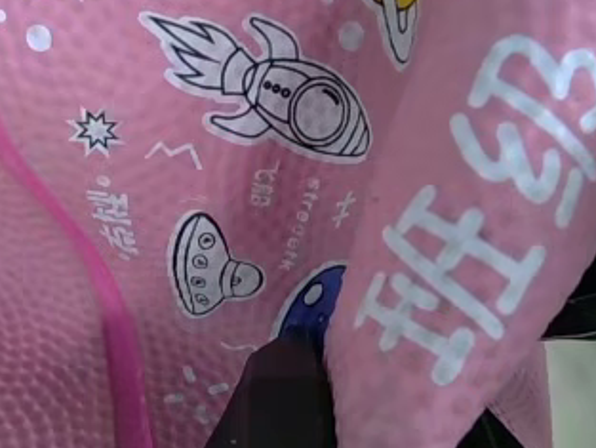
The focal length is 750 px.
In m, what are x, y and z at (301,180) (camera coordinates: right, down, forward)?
(0.000, -0.006, 0.100)

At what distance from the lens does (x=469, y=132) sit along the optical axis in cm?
5.8

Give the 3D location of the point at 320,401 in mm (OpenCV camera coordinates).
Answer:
(2, 16, 65)

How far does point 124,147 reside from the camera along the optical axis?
0.101 m

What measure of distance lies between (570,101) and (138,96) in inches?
2.33

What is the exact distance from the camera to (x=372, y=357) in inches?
2.41

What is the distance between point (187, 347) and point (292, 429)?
4.3 cm

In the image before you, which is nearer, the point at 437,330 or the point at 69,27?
the point at 437,330

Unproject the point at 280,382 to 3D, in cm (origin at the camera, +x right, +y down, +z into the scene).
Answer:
(-0.2, 1.5, 6.8)

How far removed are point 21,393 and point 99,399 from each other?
10 millimetres

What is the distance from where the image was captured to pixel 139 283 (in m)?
0.104

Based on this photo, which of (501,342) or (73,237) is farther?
(73,237)

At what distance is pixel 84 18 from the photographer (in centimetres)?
9.6

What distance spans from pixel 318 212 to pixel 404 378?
0.140 feet

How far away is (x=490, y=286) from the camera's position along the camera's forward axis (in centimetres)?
5.8

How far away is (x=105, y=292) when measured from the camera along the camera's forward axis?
10.4 cm

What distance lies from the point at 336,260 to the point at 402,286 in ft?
0.127

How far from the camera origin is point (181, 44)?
0.097m

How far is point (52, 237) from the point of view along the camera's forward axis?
105 mm

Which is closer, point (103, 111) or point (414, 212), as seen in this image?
point (414, 212)

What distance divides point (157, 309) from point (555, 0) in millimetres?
67
